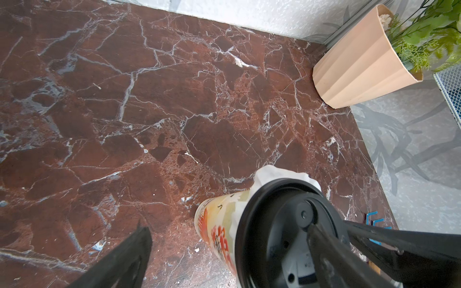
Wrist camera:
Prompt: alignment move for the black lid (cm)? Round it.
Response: Jog 3 cm right and 2 cm down.

